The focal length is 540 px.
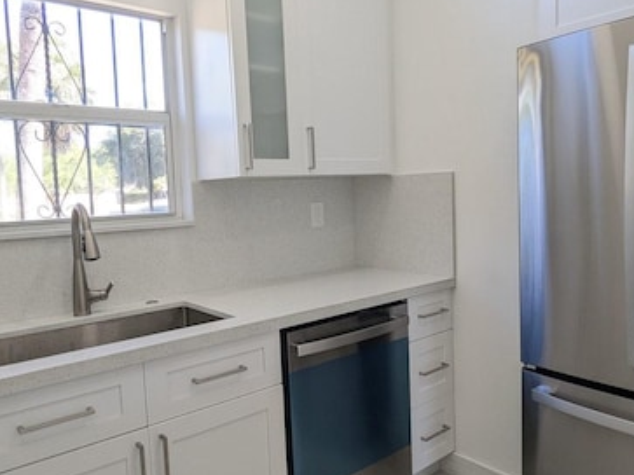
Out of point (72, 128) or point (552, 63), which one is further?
point (72, 128)

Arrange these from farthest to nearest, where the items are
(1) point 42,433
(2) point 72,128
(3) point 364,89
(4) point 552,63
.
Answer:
(3) point 364,89
(2) point 72,128
(4) point 552,63
(1) point 42,433

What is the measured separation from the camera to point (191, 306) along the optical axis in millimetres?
2074

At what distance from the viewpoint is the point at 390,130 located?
2.58 metres

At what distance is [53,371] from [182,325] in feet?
2.68

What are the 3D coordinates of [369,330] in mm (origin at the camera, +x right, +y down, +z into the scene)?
(201, 355, 2045)

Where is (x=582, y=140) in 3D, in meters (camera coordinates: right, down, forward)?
(0.81, -0.30, 1.62)

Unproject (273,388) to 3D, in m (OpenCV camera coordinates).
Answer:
(-0.15, 0.51, 1.80)

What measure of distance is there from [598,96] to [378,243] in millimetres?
1375

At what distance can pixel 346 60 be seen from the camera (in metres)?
2.38

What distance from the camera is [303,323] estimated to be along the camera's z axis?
1.87 m

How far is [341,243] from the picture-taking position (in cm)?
283

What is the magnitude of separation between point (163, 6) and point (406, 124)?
119 centimetres

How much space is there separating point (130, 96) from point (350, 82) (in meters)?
0.94

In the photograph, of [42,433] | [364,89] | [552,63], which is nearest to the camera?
[42,433]

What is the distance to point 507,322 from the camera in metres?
2.24

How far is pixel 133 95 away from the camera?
217 cm

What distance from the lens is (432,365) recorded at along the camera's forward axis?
7.79 feet

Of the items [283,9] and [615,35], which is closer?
[615,35]

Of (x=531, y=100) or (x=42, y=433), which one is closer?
(x=42, y=433)

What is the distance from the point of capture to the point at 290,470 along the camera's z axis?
1871mm

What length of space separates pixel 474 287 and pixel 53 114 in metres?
1.83

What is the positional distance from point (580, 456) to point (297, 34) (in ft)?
6.08
